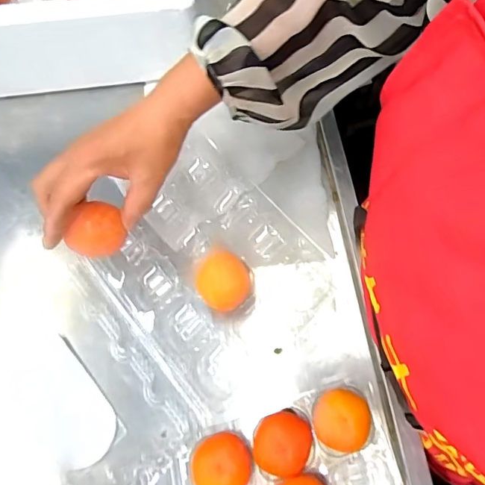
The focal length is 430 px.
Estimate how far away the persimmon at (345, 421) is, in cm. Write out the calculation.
Endpoints: (341, 386), (341, 454)
Real size ≈ 6.3 cm
Apparent size = 454 − 386 = 68 px
Depth = focal length × real size / apparent size = 430 × 6.3 / 68 = 39.8 cm
